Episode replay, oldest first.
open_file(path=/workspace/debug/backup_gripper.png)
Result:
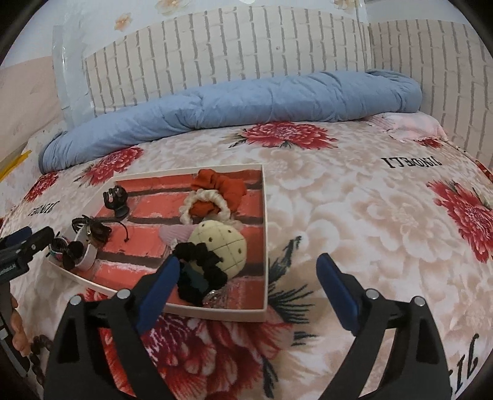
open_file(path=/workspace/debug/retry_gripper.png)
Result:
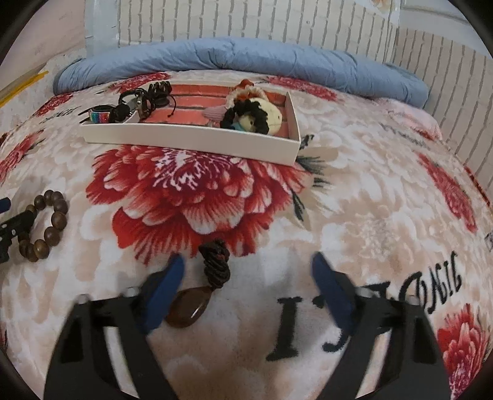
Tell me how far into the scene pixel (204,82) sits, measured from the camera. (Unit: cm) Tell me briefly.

Depth: 35.4 cm.

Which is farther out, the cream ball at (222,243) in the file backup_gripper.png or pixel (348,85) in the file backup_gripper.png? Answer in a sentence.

Pixel (348,85) in the file backup_gripper.png sits farther back.

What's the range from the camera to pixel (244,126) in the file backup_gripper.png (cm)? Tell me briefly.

62.1 cm from the camera.

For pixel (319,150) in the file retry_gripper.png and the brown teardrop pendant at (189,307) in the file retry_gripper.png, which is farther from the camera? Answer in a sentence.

Pixel (319,150) in the file retry_gripper.png, it's more distant.

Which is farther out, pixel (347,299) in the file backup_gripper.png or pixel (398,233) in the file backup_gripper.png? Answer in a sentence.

The farther one is pixel (398,233) in the file backup_gripper.png.

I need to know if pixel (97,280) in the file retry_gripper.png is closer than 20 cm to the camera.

yep

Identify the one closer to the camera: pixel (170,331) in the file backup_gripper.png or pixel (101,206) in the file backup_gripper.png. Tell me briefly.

Pixel (170,331) in the file backup_gripper.png, I think.

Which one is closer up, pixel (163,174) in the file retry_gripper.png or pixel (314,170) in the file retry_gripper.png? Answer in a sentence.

The nearer one is pixel (163,174) in the file retry_gripper.png.

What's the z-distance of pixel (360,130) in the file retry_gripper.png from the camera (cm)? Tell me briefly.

About 32.6 cm.

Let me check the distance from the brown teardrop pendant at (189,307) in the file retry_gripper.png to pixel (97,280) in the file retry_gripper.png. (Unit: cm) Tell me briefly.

approx 8.0 cm

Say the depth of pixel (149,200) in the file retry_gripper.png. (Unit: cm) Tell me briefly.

Estimated at 16.1 cm.

